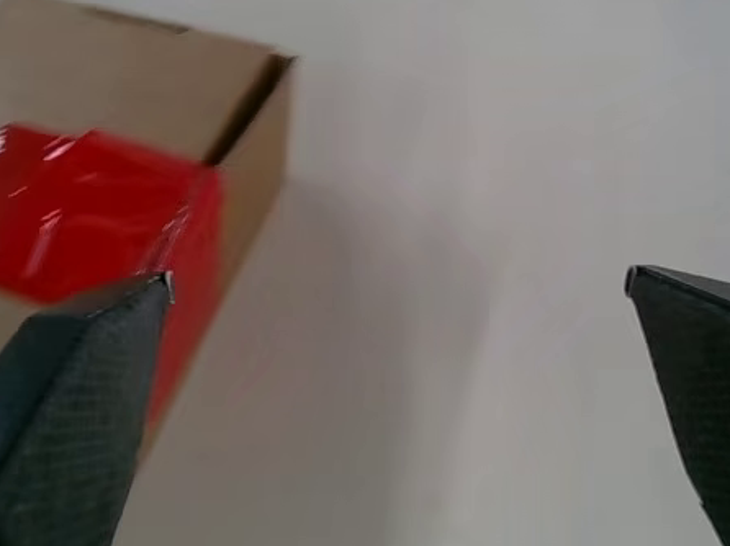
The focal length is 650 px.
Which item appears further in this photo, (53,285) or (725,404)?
(53,285)

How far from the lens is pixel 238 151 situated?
17.3 cm

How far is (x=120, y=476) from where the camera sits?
7.9cm

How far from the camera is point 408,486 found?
179mm

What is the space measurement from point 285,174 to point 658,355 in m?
0.166

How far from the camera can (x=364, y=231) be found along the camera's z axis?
229mm

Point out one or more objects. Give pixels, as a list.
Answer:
- tape (74, 228)

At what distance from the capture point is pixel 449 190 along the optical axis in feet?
0.788

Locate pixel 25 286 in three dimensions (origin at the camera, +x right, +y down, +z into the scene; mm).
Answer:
(-72, 3, 137)

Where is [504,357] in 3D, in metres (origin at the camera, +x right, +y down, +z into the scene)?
(0.043, 0.026, 0.200)

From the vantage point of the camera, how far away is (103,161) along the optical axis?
155mm

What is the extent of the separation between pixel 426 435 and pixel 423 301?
0.045m

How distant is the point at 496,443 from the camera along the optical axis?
0.184m

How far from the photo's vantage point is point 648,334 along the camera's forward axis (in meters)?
0.098

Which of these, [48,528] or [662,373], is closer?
[48,528]

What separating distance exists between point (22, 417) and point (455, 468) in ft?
0.458

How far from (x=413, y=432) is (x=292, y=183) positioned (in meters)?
0.104
